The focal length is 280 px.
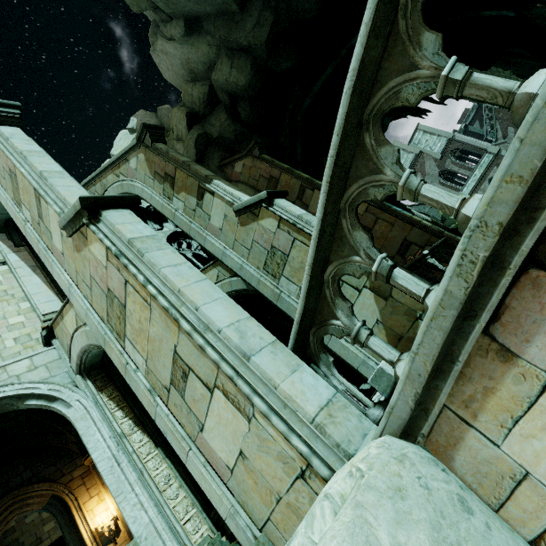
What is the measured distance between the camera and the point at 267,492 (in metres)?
3.10

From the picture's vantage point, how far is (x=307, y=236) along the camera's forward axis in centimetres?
702

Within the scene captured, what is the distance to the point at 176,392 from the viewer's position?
4.02m

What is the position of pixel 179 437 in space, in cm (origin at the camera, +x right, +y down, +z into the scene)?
(-136, 241, 416)

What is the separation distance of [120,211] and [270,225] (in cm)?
390

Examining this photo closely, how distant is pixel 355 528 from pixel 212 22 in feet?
59.9

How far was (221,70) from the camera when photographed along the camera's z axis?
14261 mm

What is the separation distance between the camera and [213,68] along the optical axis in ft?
49.6

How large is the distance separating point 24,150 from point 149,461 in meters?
7.76

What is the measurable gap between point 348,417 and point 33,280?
12.1m

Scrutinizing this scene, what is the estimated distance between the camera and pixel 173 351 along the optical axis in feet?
12.3

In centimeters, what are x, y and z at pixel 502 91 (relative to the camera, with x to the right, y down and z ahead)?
(138, -110, 171)

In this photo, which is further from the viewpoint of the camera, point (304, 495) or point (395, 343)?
point (395, 343)

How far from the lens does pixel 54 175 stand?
19.8 feet

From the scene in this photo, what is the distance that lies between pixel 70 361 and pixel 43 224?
4105 millimetres

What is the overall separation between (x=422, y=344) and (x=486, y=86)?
1.70m

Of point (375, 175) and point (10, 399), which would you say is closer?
point (375, 175)

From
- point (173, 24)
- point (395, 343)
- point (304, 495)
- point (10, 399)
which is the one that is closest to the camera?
point (304, 495)

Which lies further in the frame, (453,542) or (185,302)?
(185,302)

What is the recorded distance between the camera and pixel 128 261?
3936 millimetres

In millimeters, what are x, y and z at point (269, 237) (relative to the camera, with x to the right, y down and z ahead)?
(-92, -970, 7835)

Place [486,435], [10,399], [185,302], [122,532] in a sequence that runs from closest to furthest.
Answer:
[486,435] < [185,302] < [10,399] < [122,532]

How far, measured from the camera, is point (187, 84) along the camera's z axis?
16816 millimetres
